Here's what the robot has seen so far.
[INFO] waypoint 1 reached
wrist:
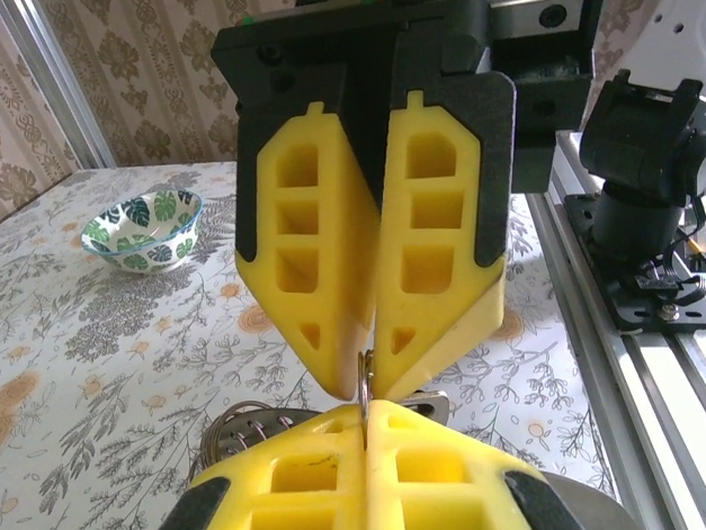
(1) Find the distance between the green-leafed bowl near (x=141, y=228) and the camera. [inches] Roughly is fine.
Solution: 20in
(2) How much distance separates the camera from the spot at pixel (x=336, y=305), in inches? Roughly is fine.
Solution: 4in
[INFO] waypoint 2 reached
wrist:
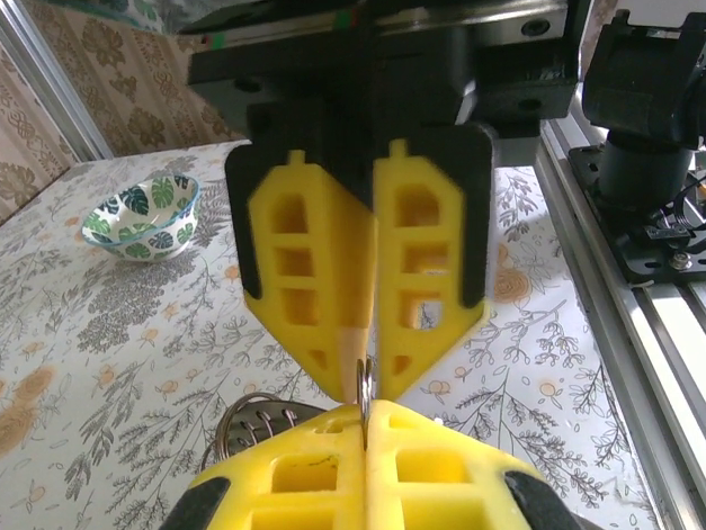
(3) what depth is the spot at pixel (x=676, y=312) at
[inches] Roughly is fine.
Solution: 12in
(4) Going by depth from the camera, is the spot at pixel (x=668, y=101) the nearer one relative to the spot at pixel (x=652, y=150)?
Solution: yes
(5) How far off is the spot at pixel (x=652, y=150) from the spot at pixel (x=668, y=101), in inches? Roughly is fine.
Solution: 2in
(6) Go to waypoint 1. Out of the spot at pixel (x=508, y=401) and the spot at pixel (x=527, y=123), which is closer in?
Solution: the spot at pixel (x=527, y=123)
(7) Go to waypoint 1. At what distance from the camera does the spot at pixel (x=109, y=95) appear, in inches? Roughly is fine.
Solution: 29in
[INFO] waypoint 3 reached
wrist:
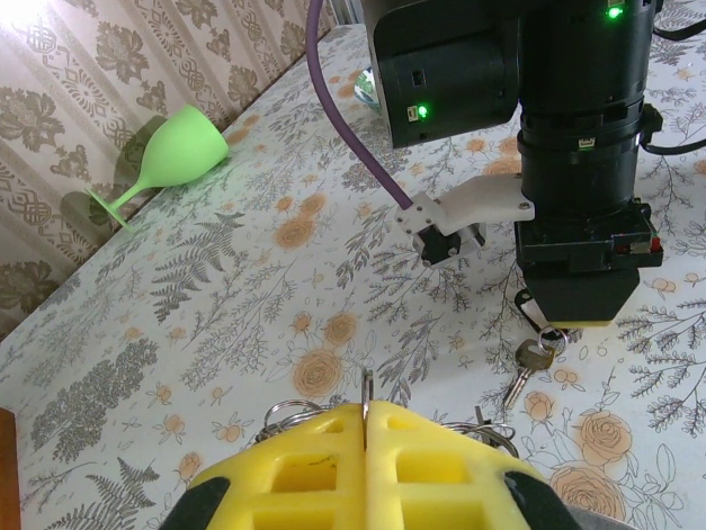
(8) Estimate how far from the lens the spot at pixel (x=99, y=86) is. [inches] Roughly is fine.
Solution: 22in
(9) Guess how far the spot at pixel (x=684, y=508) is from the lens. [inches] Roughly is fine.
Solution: 9in
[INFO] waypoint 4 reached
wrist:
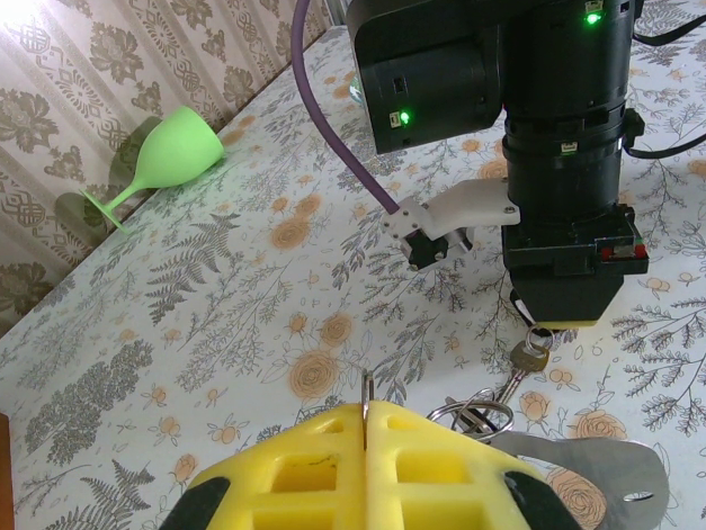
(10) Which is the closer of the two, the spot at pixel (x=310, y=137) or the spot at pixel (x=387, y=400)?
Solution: the spot at pixel (x=387, y=400)
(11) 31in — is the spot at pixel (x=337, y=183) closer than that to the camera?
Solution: yes
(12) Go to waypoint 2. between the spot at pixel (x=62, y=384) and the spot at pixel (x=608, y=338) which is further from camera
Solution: the spot at pixel (x=62, y=384)
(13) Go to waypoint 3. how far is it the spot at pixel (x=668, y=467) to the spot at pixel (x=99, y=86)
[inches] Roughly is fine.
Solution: 26in
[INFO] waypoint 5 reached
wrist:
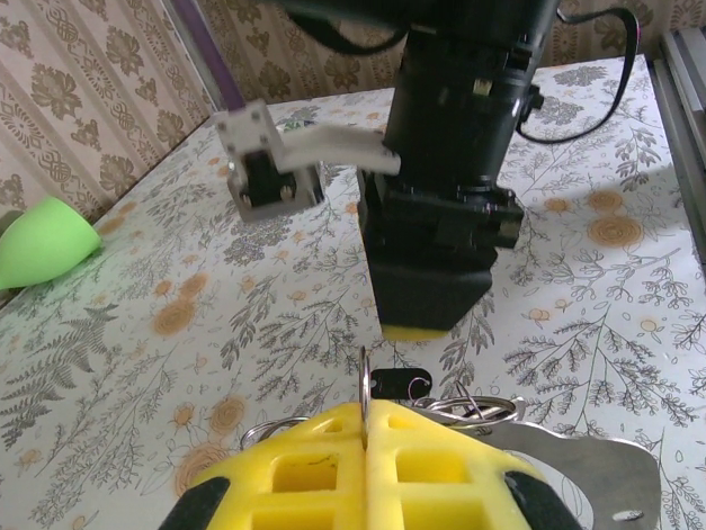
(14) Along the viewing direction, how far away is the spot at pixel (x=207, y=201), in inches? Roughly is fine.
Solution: 23in
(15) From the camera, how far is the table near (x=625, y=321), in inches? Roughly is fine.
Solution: 11in
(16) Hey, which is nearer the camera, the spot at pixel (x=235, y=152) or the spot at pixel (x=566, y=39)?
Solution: the spot at pixel (x=235, y=152)
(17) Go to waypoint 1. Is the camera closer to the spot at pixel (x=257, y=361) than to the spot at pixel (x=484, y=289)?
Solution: no
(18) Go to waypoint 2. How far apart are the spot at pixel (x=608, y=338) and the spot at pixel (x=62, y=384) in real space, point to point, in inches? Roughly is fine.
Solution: 17in
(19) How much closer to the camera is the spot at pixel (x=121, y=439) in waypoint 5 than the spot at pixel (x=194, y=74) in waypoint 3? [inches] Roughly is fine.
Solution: 12in
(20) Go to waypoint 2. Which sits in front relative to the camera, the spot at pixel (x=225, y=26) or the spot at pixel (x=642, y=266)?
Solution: the spot at pixel (x=225, y=26)
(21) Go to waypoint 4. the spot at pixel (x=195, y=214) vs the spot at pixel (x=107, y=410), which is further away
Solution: the spot at pixel (x=195, y=214)
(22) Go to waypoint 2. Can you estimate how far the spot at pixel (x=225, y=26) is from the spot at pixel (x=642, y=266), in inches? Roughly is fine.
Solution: 13in
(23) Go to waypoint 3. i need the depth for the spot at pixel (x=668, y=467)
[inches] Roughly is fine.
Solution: 9in
